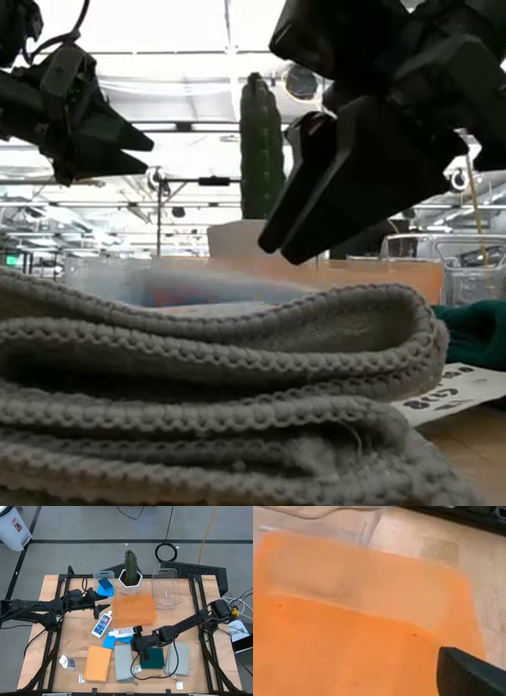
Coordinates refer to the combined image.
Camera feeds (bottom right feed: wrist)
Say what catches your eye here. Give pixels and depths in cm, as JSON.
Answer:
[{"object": "orange tray", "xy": [362, 649], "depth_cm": 37.7}]

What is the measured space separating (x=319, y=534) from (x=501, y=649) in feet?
0.676

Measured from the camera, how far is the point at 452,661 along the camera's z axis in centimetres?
10.3

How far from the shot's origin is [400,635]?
0.407 m

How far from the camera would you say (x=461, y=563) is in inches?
21.49

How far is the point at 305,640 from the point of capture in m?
0.367

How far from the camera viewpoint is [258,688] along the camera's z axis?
0.313 metres

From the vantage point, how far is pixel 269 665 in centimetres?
33.4

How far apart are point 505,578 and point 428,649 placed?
19.0cm

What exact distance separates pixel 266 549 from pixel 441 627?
175 mm

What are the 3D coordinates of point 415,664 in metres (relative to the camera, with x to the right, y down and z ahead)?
(0.030, 0.055, 0.382)

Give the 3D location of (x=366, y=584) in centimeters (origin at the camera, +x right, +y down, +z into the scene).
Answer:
(-1.4, -1.5, 40.3)

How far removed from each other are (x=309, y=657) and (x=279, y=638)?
1.30 inches

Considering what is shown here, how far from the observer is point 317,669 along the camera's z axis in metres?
0.345

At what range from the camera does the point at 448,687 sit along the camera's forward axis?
4.11 inches
